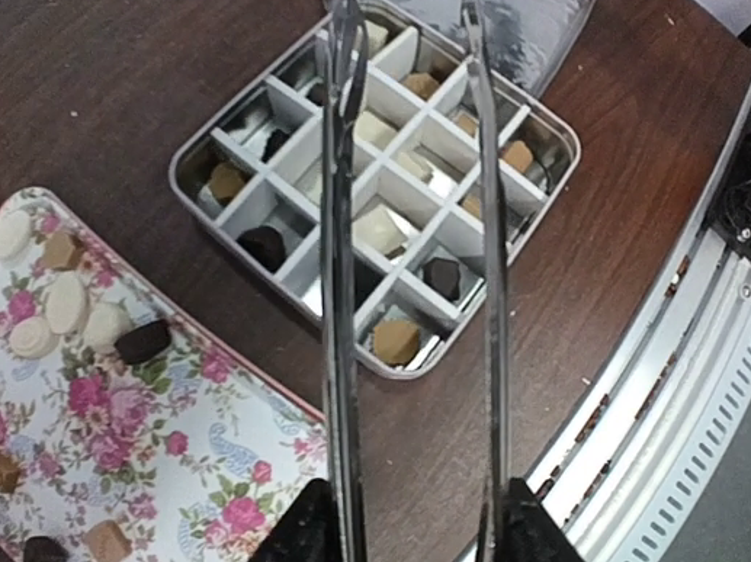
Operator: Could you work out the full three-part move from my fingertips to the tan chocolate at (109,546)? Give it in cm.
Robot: Left by 18.4cm / down by 16.8cm / forward by 6.1cm
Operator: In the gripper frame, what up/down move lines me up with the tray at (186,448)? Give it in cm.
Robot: Down by 12.5cm
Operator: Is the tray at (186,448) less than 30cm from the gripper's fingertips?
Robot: Yes
